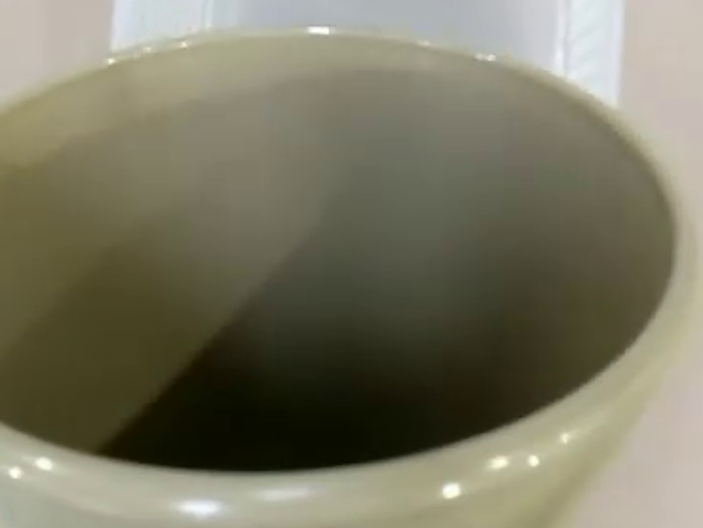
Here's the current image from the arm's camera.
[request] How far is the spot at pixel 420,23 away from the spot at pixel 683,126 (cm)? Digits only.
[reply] 14.7
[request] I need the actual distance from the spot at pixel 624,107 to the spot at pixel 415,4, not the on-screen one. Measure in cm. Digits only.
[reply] 12.1
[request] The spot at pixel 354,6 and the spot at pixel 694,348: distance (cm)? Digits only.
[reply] 25.5
